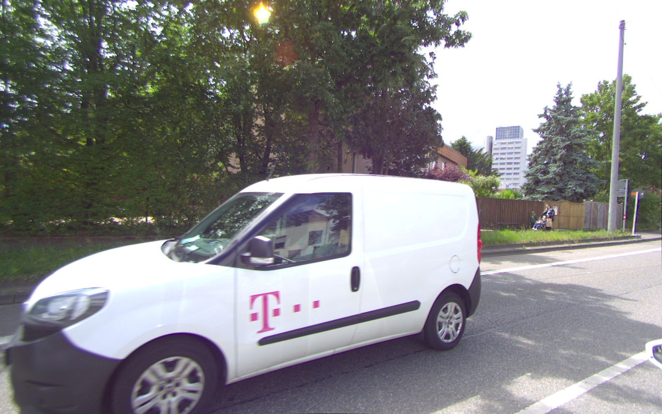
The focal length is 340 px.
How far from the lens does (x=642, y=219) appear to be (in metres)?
29.3

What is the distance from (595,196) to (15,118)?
31.0 metres

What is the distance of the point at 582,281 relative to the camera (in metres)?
7.31

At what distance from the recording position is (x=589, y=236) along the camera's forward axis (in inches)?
637

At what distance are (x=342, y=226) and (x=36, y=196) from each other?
9711 millimetres

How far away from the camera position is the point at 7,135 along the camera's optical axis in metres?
8.84

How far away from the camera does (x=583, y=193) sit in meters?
25.3

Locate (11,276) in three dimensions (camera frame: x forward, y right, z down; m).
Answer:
(5.16, -4.90, 0.98)

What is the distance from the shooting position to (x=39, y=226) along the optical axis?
8867 mm

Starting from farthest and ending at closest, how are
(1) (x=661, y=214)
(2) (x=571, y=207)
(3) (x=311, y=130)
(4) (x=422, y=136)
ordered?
1. (1) (x=661, y=214)
2. (2) (x=571, y=207)
3. (4) (x=422, y=136)
4. (3) (x=311, y=130)

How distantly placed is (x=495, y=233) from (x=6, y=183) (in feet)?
37.6

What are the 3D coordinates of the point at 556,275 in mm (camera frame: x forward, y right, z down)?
(7765, 5100, 1453)

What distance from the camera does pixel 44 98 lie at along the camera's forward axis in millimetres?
8113

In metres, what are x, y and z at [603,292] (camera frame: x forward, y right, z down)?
(6.40, 5.08, 1.50)

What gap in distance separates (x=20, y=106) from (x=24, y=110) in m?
0.13

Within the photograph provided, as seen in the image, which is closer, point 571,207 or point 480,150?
point 571,207

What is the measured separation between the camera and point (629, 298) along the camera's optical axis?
593 centimetres

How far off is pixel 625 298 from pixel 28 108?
1457cm

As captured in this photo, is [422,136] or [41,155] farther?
[422,136]

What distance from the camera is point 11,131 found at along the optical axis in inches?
348

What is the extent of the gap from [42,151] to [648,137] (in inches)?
1576

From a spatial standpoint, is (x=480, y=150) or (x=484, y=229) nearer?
(x=484, y=229)

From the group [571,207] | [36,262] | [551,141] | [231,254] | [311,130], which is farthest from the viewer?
[551,141]
